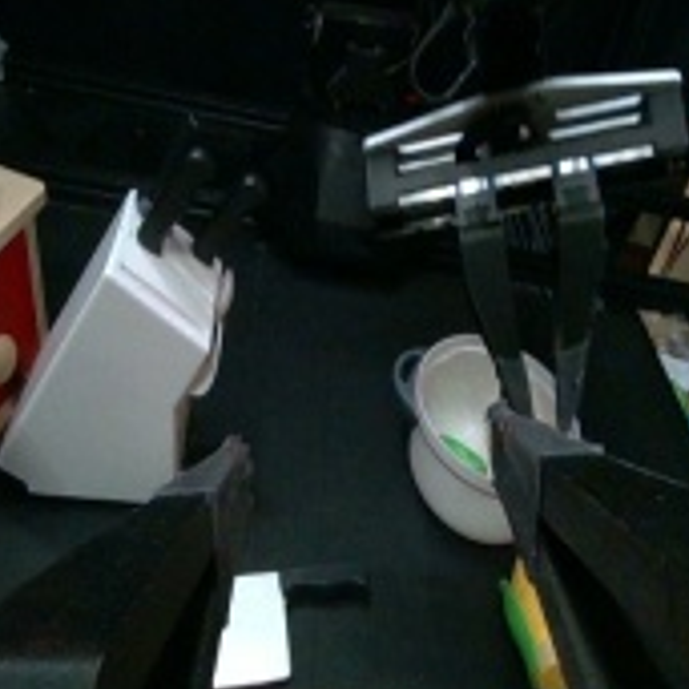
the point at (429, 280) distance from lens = 67 cm
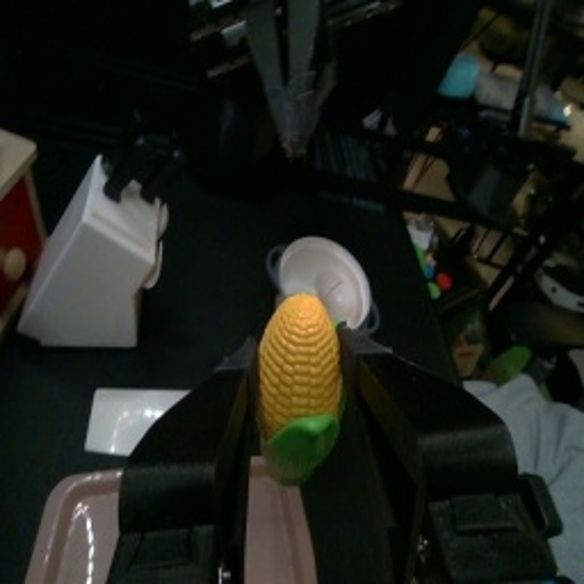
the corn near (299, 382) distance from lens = 12 cm
